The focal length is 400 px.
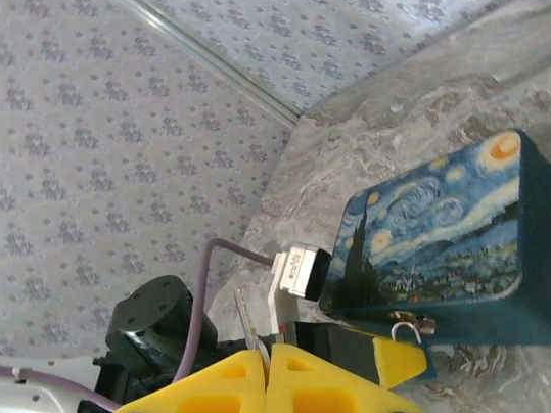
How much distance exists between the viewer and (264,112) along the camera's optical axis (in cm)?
92.7

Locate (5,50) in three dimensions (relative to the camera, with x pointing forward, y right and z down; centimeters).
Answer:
(69.5, -48.0, -27.8)

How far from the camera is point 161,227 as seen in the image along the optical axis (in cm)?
79.8

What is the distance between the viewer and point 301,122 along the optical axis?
870 mm

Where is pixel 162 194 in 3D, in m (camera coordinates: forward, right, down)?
(0.804, -0.231, -0.024)

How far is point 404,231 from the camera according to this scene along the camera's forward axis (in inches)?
12.03

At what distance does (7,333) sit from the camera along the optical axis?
2.166ft

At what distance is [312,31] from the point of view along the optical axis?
678 millimetres

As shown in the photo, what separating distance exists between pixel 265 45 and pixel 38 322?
2.156ft

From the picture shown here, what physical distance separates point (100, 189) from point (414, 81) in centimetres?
57.7

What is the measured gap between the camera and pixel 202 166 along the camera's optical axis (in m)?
0.85

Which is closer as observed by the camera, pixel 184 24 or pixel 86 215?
pixel 86 215

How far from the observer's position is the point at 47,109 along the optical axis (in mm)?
719

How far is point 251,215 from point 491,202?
26.22 inches

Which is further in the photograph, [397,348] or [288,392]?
[397,348]

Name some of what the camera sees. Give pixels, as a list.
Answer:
- key (246, 325)

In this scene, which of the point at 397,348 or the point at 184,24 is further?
the point at 184,24

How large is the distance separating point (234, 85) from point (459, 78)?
522 mm
